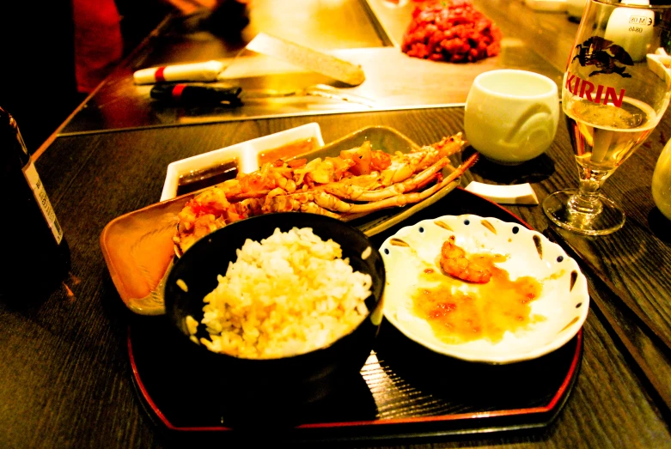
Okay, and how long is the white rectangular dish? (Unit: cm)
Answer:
16.3
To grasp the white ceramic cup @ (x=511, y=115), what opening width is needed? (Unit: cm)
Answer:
9.5
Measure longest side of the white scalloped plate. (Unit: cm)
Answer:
14.8
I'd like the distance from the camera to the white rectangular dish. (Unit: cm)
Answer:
53.9
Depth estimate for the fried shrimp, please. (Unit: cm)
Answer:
38.3
